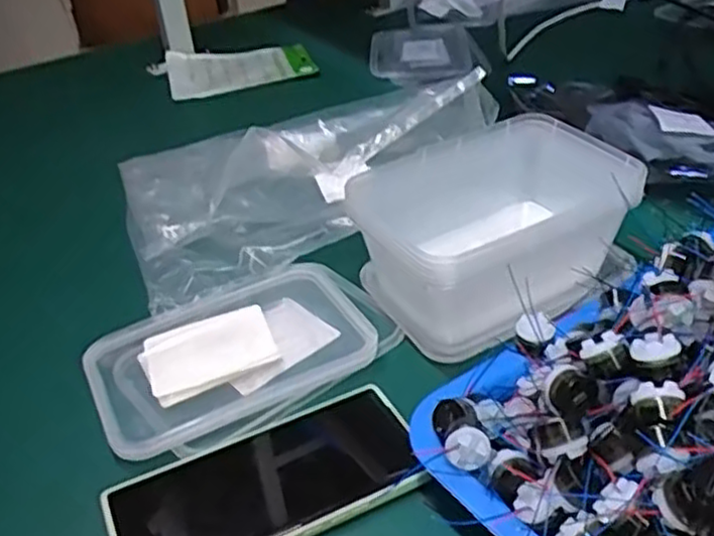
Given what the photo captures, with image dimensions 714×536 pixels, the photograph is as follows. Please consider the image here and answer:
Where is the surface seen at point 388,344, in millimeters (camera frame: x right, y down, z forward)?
(20, 49, 478)

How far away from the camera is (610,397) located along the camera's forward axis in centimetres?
34.5

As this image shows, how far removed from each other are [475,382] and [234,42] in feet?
2.255

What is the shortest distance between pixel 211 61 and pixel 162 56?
0.200 feet

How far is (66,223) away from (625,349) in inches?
27.18

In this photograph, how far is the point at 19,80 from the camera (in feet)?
2.320

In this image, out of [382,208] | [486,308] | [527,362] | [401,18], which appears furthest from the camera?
[401,18]

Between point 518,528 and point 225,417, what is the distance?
18.1 cm

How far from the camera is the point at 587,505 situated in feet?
1.031

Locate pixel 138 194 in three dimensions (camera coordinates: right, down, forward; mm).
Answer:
(-180, -60, 610)

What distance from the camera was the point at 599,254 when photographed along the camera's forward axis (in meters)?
0.472

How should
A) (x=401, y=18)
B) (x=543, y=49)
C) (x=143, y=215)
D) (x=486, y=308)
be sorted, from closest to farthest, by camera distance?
1. (x=486, y=308)
2. (x=143, y=215)
3. (x=543, y=49)
4. (x=401, y=18)

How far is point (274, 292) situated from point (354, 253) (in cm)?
6.3

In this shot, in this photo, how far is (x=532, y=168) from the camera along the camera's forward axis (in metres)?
0.545

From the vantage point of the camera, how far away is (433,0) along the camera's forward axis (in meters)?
1.016

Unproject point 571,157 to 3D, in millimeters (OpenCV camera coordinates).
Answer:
(158, -81, 545)

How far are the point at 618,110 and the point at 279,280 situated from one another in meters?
0.374

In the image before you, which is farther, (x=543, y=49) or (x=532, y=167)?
(x=543, y=49)

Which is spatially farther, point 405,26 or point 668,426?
point 405,26

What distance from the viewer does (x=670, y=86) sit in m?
0.732

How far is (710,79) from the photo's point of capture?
2.342 feet

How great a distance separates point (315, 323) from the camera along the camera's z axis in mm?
491

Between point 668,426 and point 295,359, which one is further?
point 295,359
